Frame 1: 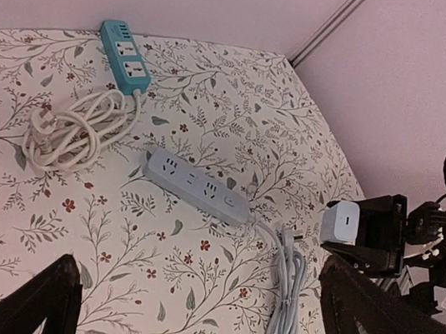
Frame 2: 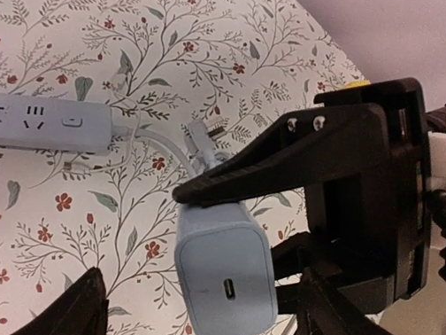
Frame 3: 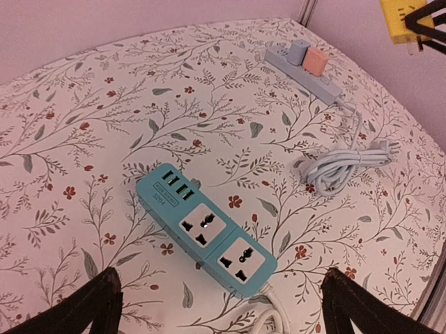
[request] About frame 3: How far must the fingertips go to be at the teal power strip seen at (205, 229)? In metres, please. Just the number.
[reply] 0.125
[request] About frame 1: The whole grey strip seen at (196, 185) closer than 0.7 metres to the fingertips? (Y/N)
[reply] Y
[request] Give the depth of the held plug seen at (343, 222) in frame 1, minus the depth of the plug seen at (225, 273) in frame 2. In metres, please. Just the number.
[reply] 0.176
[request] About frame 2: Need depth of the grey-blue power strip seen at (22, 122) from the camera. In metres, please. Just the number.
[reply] 0.239
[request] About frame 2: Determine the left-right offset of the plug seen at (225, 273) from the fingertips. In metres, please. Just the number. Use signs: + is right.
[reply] 0.007
